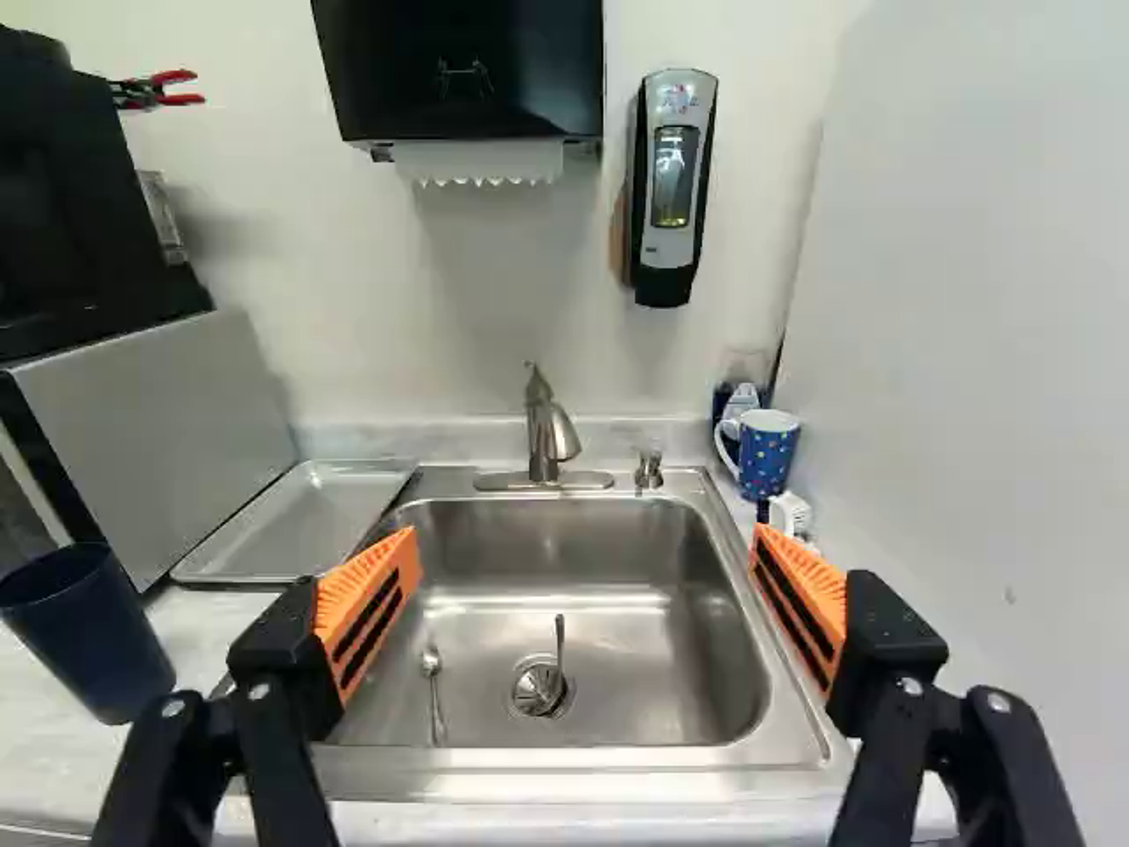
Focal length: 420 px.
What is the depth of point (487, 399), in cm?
83.3
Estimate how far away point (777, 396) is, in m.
0.750
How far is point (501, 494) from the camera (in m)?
0.756
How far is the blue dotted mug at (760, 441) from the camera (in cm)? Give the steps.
Real span ≈ 15.3 cm
Opposite edges: (744, 498), (769, 410)
Span in pixels = √((769 - 744)² + (498 - 410)²) = 91 px
Depth = focal length × real span / span in pixels = 420 × 15.3 / 91 = 70.6 cm
